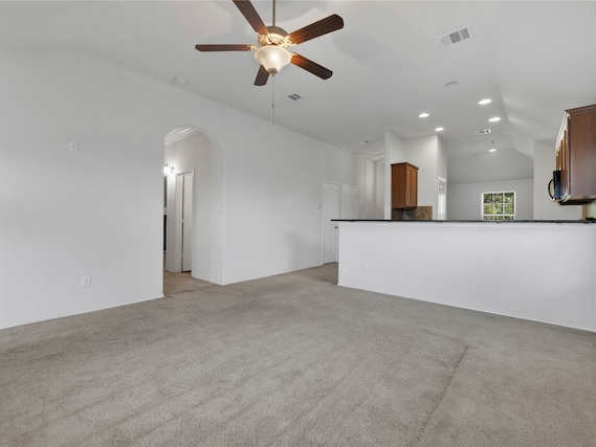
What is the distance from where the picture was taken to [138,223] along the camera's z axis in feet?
13.4

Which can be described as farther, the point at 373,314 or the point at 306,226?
the point at 306,226

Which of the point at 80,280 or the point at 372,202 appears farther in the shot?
the point at 372,202

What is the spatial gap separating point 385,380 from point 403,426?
458mm

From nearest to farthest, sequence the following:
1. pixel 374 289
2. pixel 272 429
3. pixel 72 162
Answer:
1. pixel 272 429
2. pixel 72 162
3. pixel 374 289

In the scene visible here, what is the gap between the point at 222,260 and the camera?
5.08m

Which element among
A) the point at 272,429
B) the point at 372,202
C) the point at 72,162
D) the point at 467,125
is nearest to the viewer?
the point at 272,429

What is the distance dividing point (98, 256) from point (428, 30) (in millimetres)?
4646

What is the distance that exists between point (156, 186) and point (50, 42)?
1900mm

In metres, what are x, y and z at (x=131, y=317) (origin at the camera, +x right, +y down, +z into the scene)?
(-1.95, 1.10, 3.40)

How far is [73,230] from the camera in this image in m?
3.51

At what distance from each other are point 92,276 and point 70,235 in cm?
57

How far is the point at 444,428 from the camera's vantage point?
1.59 meters

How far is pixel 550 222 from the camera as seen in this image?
3.25 m

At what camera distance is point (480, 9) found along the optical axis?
2618 mm

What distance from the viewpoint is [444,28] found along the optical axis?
2.96m

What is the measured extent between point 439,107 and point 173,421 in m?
5.71

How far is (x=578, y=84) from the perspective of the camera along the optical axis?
9.97 ft

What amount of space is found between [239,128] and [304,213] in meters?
2.44

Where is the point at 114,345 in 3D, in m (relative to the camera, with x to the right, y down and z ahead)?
(-1.67, 1.12, 2.65)

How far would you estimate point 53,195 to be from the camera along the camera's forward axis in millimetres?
3373

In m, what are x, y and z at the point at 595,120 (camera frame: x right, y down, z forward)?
(3.10, -1.07, 2.98)

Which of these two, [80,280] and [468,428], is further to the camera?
[80,280]
